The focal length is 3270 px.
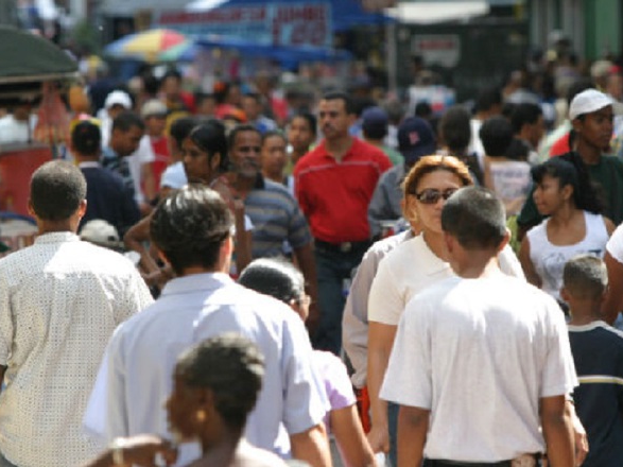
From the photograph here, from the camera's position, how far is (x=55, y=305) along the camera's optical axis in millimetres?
12018

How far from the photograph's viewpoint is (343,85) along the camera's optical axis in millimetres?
60153

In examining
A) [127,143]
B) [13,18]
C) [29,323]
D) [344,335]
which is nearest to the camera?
[29,323]

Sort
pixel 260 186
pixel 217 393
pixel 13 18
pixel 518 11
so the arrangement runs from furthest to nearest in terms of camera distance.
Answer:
pixel 518 11
pixel 13 18
pixel 260 186
pixel 217 393

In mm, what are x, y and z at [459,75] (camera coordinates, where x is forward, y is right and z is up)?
(48824, 2203, 2354)

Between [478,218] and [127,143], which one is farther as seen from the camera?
[127,143]

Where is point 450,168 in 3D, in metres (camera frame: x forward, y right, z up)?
(13.35, 0.57, 0.27)

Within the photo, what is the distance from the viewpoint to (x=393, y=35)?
48.3 metres

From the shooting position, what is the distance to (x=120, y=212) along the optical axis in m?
21.5

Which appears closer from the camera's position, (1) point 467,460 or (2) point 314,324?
(1) point 467,460

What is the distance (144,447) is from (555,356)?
2805 millimetres

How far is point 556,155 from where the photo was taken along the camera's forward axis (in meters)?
19.5

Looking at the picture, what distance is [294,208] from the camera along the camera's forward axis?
2019 cm

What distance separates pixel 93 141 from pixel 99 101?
21807 millimetres

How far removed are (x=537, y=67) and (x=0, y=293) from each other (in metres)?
41.0

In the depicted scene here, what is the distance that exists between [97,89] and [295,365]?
3462 cm

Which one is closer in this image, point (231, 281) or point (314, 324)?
point (231, 281)

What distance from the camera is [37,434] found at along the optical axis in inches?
474

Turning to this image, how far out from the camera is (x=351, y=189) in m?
23.0

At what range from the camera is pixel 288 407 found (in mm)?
9634

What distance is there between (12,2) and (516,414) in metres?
34.1

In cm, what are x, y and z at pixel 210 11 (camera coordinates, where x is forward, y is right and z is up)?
(5846, -180, 397)

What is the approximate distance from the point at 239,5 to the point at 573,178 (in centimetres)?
3847
